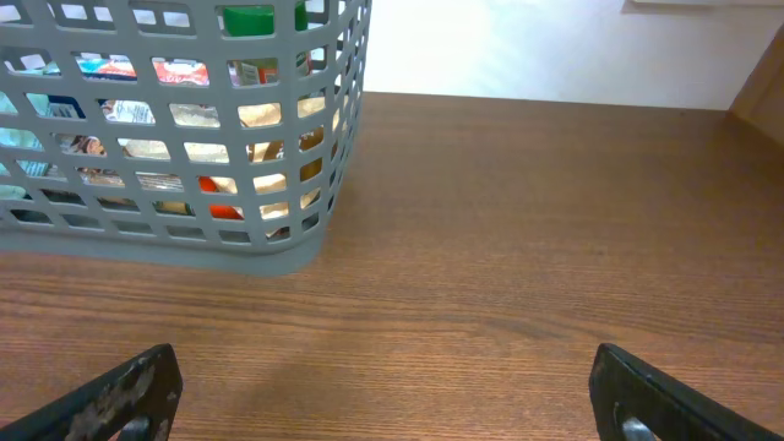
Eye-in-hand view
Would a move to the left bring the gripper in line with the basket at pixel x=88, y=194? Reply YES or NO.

YES

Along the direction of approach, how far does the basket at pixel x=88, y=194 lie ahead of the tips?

16.1 cm

